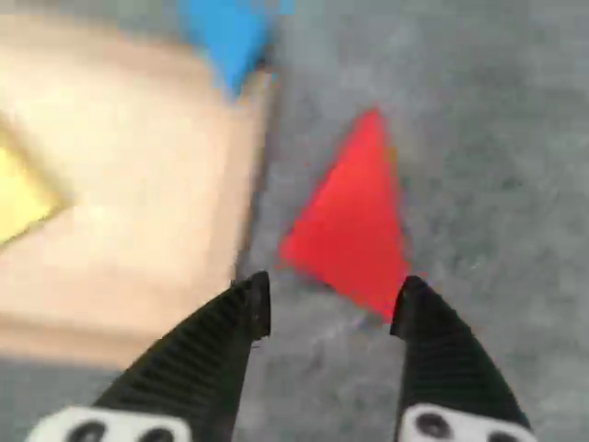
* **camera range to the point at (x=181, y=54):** 14.2 centimetres
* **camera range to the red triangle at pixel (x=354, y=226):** 16.9 centimetres
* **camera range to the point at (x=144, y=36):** 14.4 centimetres
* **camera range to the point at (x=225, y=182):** 15.4 centimetres
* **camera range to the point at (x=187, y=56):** 14.2 centimetres
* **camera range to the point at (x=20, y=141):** 14.3 centimetres
